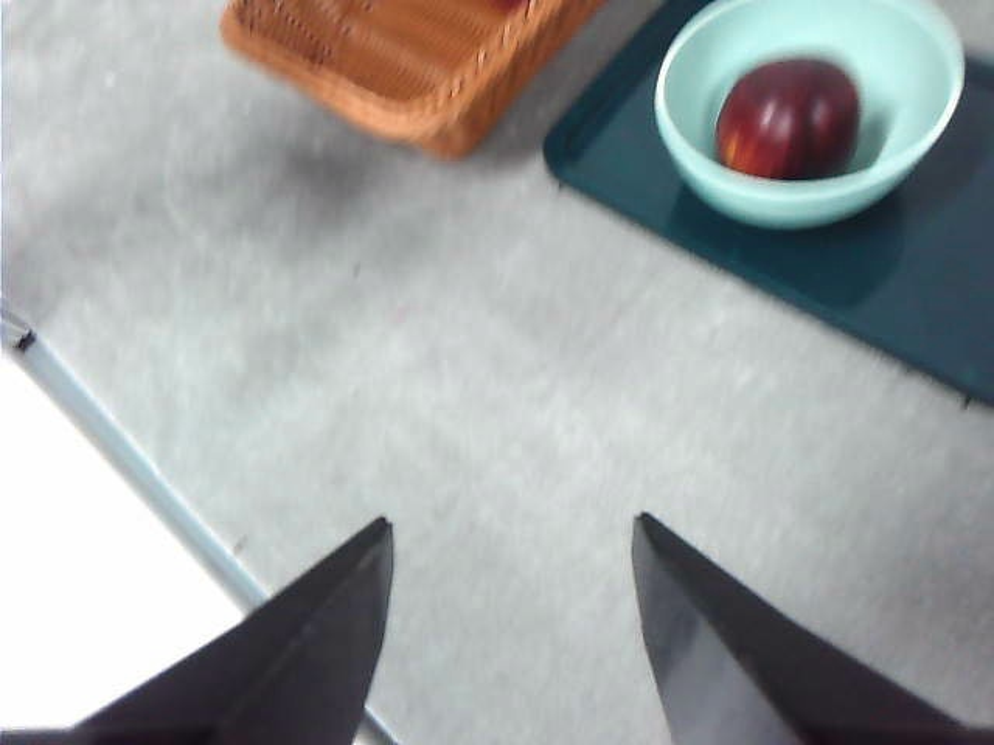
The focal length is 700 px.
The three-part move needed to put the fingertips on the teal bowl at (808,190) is 122 millimeters right, 37 millimeters up and 190 millimeters forward.
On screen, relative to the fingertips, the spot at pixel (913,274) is higher.
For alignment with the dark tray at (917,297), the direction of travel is right.
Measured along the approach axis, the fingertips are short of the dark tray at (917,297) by 191 millimeters.
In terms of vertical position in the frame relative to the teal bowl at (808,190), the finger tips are further down.
